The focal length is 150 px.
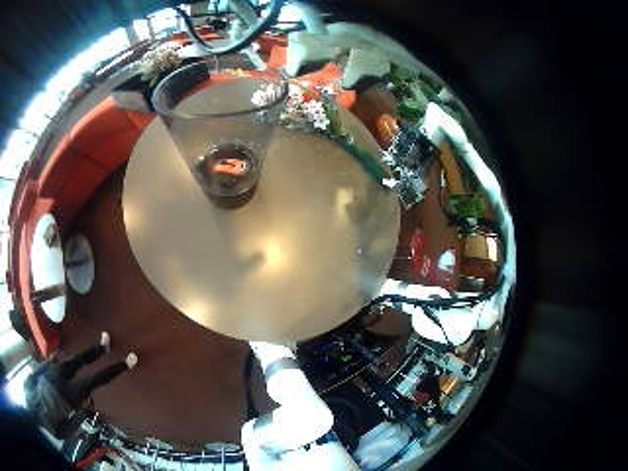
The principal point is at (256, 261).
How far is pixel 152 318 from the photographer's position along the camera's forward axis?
101.4 centimetres

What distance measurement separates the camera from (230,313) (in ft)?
1.100

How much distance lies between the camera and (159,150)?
10.90 inches

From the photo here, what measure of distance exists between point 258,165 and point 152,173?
297 millimetres

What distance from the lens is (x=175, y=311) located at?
103.9 cm

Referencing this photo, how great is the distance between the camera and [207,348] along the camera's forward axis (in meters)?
1.090

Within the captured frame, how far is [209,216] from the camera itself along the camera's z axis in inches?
12.27

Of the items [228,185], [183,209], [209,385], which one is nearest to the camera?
[228,185]

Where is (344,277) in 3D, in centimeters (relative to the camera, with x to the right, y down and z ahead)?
(25.2, 4.6, 37.2)

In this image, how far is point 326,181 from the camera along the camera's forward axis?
1.130 ft

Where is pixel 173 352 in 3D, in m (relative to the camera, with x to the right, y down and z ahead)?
(-0.709, 0.797, 1.053)

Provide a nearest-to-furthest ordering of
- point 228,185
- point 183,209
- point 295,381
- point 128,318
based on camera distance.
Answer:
point 228,185
point 295,381
point 183,209
point 128,318

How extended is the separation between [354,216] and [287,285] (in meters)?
0.281

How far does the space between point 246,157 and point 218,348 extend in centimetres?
131.4

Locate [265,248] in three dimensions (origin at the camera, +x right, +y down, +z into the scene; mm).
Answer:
(26, -31, 335)

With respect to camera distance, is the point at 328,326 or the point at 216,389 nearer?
the point at 328,326

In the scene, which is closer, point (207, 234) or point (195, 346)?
point (207, 234)

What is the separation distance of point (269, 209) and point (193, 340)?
1.205 m

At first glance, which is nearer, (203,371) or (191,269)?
(191,269)

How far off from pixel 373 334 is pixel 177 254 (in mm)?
716

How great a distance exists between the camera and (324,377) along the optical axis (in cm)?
36.6

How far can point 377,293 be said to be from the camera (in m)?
0.400

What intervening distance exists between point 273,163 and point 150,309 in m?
1.297
